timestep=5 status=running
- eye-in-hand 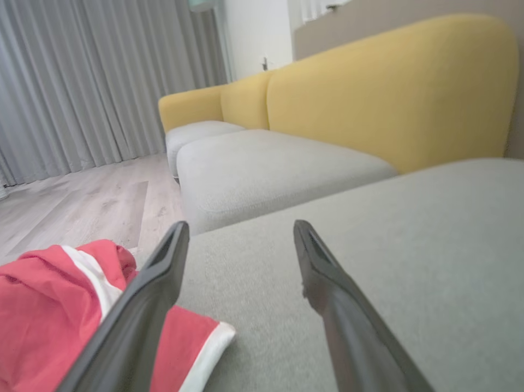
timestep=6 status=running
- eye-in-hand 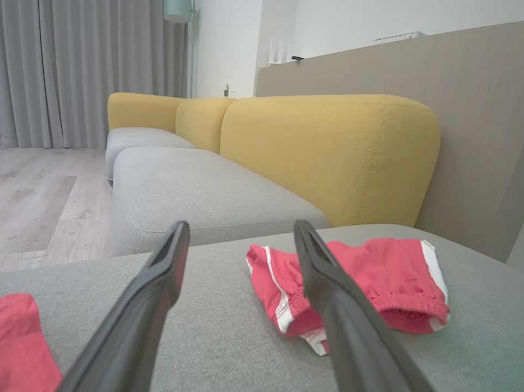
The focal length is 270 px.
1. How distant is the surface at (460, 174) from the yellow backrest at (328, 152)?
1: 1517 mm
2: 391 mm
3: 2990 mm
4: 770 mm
2
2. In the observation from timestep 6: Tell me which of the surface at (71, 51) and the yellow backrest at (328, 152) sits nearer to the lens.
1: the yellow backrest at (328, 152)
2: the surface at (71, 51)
1
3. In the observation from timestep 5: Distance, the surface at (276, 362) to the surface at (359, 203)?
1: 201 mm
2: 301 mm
2
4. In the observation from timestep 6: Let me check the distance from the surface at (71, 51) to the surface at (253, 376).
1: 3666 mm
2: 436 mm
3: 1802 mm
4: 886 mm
1
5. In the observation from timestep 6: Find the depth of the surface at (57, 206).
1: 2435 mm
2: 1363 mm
2
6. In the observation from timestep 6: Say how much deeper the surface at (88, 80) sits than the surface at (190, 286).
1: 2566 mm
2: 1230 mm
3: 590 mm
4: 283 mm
1
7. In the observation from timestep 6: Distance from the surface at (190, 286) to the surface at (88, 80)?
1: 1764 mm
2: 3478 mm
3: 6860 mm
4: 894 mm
2
